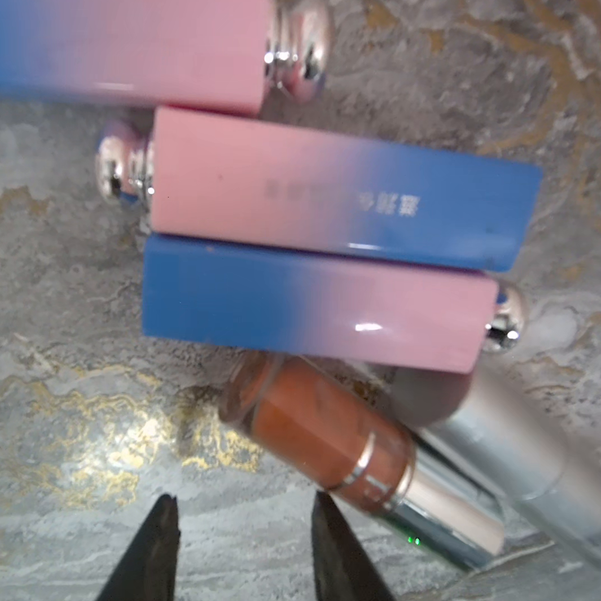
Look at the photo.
From fingertips to the silver tube at (x=549, y=481), what's the distance (m)? Return JSON.

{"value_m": 0.070}

do i go right to grab the orange-brown lipstick at (x=313, y=429)? Return JSON.

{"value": true}

